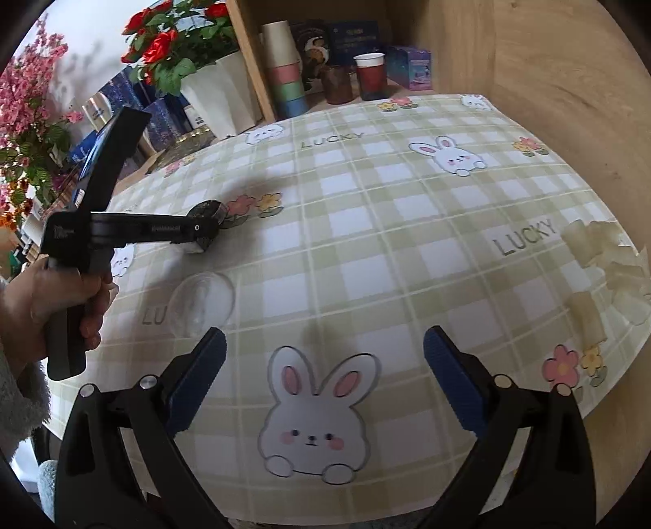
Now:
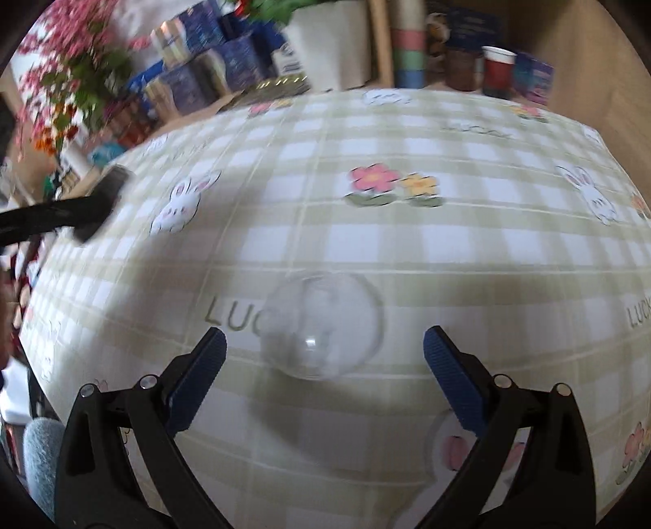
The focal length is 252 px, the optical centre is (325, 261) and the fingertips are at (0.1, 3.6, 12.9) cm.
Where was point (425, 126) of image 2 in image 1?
[288, 151]
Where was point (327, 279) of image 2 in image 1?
[204, 280]
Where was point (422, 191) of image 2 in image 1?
[269, 206]
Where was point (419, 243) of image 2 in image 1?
[260, 243]
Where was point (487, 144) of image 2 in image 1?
[337, 149]
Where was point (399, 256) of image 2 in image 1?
[245, 255]
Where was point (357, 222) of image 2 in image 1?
[222, 240]
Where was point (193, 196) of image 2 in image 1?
[130, 248]
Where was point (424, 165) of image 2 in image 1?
[276, 185]
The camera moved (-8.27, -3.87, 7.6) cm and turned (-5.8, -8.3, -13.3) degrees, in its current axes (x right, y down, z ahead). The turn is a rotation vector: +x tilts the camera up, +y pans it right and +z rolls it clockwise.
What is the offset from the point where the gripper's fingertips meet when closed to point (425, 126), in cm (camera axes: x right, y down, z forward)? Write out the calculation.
Match in image 1: (288, 151)
Lens distortion: too large to triangulate
Depth ≈ 24.3 cm
Right of the camera ≈ 11.5 cm
Down from the camera ≈ -15.6 cm
From the fingertips = (right, down, depth) - fingertips = (11.5, -15.6, 24.3) - (0.1, 3.6, 12.9) = (11.4, -19.2, 11.4) cm
Would closing now pinch that exact spot? no
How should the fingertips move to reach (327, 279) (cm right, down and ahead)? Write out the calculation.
Match in image 1: (204, 280)
Lens distortion: too large to triangulate
Depth ≈ 15.6 cm
Right of the camera = (x - centre x) * depth / focal length = (327 - 325) * 15.6 / 252 = 0.1 cm
Down from the camera = (y - centre y) * depth / focal length = (279 - 261) * 15.6 / 252 = 1.1 cm
From the fingertips = (right, down, depth) - fingertips = (0.1, 1.1, 15.6) - (0.1, 3.6, 12.9) = (0.0, -2.5, 2.7) cm
Would closing now pinch that exact spot? no
